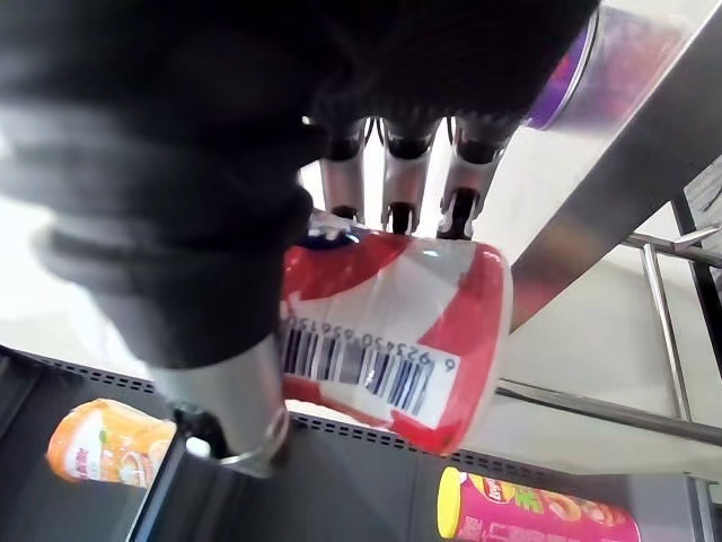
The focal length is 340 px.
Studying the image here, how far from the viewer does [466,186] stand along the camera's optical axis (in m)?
0.126

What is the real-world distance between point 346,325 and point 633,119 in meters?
0.122

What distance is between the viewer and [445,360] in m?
0.088

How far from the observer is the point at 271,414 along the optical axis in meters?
0.082

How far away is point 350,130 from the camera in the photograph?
114 millimetres

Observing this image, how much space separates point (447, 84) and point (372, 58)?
1.5 centimetres

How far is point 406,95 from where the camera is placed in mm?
63

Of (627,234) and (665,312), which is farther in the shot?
(665,312)

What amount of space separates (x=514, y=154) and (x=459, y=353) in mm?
192

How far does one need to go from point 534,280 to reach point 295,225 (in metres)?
0.182

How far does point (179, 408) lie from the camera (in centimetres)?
7.2

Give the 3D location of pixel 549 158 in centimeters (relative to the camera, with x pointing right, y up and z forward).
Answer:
(10.1, 6.4, 17.4)

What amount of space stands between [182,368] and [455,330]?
0.063 metres

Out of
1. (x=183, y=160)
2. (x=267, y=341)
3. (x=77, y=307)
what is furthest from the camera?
(x=77, y=307)

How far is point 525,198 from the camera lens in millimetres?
192

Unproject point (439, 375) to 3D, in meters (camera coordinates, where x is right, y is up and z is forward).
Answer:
(0.023, -0.023, 0.088)

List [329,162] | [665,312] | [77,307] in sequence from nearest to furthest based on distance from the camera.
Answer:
[77,307]
[329,162]
[665,312]

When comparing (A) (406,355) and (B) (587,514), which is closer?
(A) (406,355)

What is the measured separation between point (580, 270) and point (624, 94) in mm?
92

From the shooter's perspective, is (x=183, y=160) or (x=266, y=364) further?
(x=266, y=364)

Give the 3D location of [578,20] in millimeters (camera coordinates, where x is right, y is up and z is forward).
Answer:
(37, 43, 55)

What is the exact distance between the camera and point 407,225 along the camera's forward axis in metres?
0.152

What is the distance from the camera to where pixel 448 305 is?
90 mm
